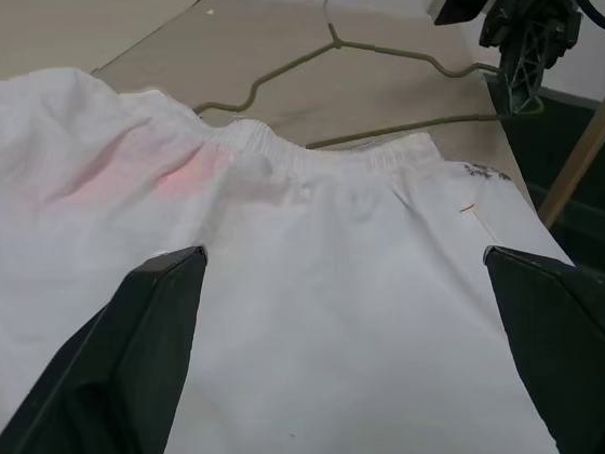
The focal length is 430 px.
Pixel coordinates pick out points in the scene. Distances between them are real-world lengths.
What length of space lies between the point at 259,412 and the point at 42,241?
0.472 ft

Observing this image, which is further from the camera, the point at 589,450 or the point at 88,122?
the point at 88,122

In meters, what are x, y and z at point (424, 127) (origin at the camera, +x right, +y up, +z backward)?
(0.109, 0.090, -0.383)

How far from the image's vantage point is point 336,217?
267 millimetres

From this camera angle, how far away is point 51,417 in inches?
2.19

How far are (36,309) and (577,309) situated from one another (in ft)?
0.675

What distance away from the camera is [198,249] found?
3.97 inches

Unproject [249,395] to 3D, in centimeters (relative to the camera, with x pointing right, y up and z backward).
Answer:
(-2.3, -7.1, -17.7)

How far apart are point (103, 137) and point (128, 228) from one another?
87 millimetres

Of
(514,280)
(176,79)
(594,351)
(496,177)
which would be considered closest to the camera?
(594,351)

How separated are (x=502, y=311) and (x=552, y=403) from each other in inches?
0.94

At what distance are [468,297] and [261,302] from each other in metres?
0.113

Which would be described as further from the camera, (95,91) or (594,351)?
(95,91)

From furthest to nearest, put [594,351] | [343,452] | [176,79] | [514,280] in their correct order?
1. [176,79]
2. [343,452]
3. [514,280]
4. [594,351]

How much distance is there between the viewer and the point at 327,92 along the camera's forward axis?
1.381 feet

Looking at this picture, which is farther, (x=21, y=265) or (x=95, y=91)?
(x=95, y=91)

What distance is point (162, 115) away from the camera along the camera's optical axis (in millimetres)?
319

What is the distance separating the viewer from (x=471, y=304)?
0.745ft

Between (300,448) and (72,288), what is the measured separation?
128 millimetres

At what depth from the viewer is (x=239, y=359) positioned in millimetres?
189

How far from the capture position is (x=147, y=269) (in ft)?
0.268

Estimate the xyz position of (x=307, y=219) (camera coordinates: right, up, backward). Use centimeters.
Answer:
(0.3, 0.4, -26.3)

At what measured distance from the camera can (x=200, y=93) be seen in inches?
15.60
